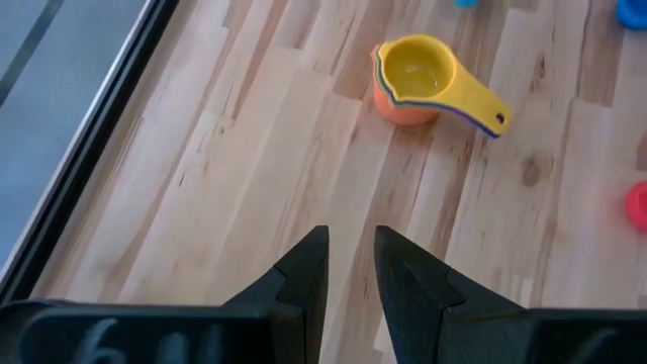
extra depth of the point at (61, 224) over the point at (463, 85) - 2.2 inches
3D dist the point at (265, 57) to the point at (546, 154) - 13.6 inches
the point at (265, 57) depth from viewpoint - 16.0 inches
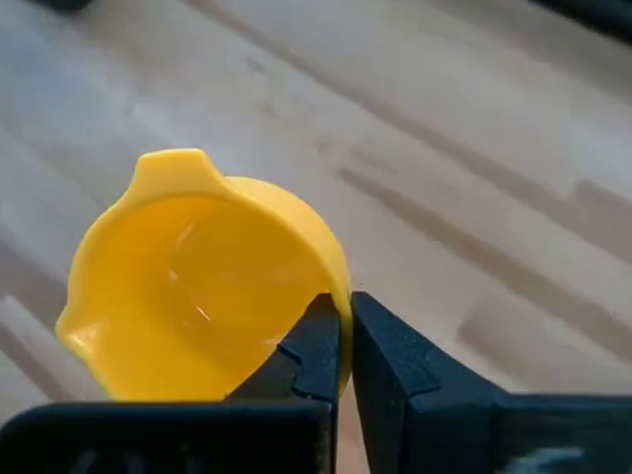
extra depth of the point at (382, 105) over the point at (379, 415) - 7.5 inches
3D dist the point at (382, 105) to the point at (627, 216) - 5.8 inches
the point at (315, 127) depth from viewpoint - 10.8 inches
